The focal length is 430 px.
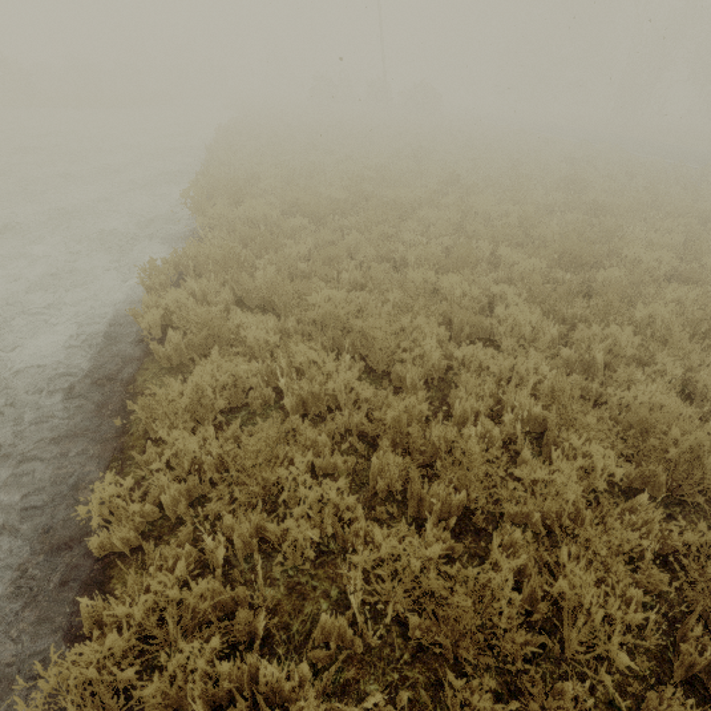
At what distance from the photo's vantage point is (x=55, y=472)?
152 inches

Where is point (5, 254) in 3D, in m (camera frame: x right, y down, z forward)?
(-6.32, -1.86, 8.10)

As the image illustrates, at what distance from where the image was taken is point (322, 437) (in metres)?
3.78

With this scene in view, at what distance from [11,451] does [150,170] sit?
520 inches

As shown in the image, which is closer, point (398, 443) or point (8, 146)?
point (398, 443)

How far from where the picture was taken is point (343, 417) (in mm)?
4198

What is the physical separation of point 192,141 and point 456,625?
22.8 m

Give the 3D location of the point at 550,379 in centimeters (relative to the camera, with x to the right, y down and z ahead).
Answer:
(206, 24, 434)

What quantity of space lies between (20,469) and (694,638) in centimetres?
519

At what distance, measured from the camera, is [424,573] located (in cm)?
280

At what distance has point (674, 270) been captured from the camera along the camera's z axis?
7565 millimetres

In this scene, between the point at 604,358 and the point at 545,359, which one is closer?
the point at 604,358

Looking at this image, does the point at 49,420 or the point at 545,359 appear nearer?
the point at 49,420

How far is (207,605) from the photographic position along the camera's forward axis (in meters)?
2.67

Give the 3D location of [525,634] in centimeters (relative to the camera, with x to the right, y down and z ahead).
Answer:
(110, 178, 273)

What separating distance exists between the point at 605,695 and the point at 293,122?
28.4 meters

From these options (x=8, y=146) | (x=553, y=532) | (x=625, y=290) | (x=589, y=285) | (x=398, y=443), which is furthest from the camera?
(x=8, y=146)

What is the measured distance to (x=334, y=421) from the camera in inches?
167

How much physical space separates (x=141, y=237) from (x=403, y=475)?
806 cm

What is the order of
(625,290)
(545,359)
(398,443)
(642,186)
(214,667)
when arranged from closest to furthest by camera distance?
(214,667) → (398,443) → (545,359) → (625,290) → (642,186)

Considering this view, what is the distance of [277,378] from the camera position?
15.6 feet

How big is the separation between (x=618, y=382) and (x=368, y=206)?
659 centimetres

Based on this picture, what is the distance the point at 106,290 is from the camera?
692cm
